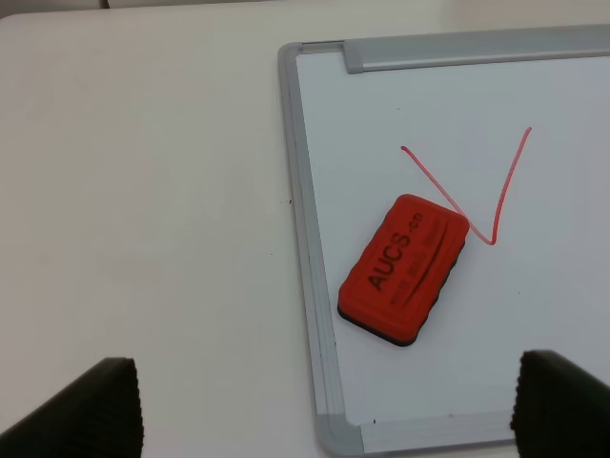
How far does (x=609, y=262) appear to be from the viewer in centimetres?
43.0

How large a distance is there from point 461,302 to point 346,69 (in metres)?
0.271

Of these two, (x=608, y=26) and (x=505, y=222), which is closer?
(x=505, y=222)

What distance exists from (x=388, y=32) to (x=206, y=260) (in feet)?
1.083

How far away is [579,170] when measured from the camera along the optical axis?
487 mm

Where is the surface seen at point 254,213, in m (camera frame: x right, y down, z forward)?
(-0.039, -0.010, 0.464)

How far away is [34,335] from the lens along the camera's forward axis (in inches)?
15.61

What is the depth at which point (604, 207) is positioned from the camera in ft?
1.517

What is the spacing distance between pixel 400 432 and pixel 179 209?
0.239 metres

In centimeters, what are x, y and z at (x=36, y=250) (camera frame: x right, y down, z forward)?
(-20.2, 1.9, 44.1)

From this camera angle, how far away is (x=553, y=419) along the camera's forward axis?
0.100 m

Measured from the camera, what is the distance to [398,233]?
0.421 metres

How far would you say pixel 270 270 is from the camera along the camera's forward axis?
0.432 m

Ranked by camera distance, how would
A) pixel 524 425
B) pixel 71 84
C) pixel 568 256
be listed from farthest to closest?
pixel 71 84
pixel 568 256
pixel 524 425

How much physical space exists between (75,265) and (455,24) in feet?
1.467

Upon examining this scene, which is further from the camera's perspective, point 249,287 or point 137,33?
point 137,33

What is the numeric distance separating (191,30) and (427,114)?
26.9cm

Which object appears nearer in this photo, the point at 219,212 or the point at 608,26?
the point at 219,212

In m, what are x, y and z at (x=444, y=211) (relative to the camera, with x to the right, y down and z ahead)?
(0.105, -0.011, 0.434)

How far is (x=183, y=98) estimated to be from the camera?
55.1 centimetres

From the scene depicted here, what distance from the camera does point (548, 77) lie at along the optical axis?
0.560 metres

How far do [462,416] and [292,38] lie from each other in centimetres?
41.4

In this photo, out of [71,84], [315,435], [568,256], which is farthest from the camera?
[71,84]
